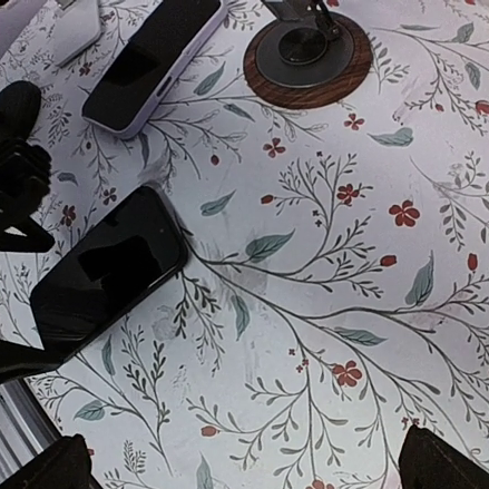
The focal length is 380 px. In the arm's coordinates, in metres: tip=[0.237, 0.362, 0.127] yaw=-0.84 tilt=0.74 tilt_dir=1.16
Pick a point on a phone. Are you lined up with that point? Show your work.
Phone: at (134, 250)
Going straight down, the gripper lands at: (317, 400)
Gap right in the image ≈ -0.118 m
Gap up in the image ≈ 0.098 m
Image right, in the arm's axes = (cos(yaw), sin(yaw)) = (cos(-0.84), sin(-0.84)) = (0.667, -0.745)
Image up, in the arm's axes = (-sin(yaw), cos(yaw)) = (0.745, 0.667)
Move = gap right × image right + gap up × image up = -0.118 × (0.667, -0.745) + 0.098 × (0.745, 0.667) = (-0.006, 0.153) m
Goal = tip + move = (0.237, 0.362) + (-0.006, 0.153) = (0.231, 0.515) m
Distance to move = √((-0.006)² + 0.153²) = 0.153 m
Lined up (within 0.02 m)? 0.153 ≥ 0.02, so no
